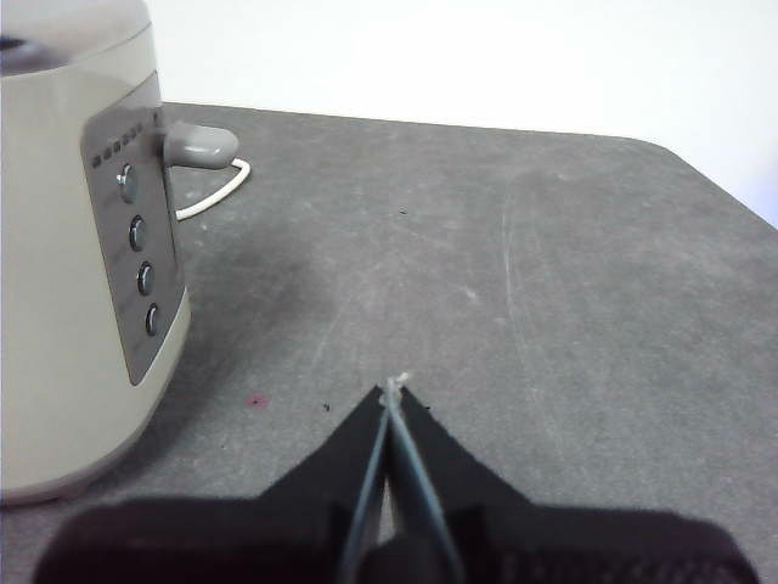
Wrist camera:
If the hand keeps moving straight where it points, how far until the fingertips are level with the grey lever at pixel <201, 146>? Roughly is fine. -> 13 centimeters
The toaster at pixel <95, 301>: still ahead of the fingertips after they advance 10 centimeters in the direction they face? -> No
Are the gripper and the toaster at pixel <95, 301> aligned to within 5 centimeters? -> No
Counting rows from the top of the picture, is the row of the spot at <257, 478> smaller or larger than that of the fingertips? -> Larger
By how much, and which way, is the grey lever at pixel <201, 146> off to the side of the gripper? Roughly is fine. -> Left: 9 centimeters
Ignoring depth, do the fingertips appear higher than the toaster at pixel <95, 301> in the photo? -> No
